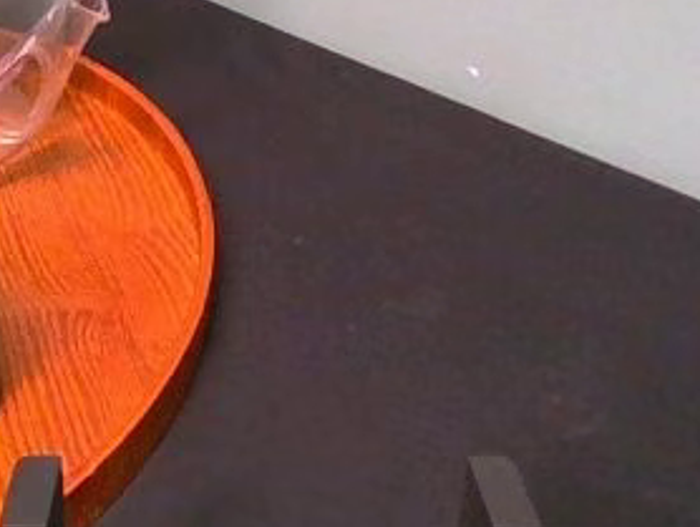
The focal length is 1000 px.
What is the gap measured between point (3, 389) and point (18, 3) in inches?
5.27

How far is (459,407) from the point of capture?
0.312 m

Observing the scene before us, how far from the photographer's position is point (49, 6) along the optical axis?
342 millimetres

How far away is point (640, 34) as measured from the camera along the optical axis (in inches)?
16.60

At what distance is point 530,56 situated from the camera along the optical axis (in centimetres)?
45.4

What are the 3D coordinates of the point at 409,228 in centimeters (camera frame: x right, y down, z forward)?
(2.2, -1.4, 38.6)

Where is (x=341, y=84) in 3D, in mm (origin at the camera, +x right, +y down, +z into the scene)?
(-5, -86, 472)

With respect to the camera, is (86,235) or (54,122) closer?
(86,235)

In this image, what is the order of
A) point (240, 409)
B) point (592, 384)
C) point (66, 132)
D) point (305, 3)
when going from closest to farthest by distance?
point (240, 409) → point (592, 384) → point (66, 132) → point (305, 3)

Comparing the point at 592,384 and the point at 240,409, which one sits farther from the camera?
the point at 592,384

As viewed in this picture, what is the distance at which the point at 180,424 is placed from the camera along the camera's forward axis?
290 mm

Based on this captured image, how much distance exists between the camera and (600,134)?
0.453 meters

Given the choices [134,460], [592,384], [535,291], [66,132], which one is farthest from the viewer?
[66,132]

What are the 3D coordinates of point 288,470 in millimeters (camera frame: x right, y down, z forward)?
(-18, 58, 283)

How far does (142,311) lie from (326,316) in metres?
0.062

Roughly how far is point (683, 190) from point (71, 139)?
260mm

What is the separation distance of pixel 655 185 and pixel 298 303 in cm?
17.8

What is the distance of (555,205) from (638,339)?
78 millimetres

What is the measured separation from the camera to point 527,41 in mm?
452

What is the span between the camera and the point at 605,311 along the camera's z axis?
360 mm

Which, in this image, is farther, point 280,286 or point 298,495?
point 280,286

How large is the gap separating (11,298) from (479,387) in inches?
6.02

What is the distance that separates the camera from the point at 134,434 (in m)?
0.266
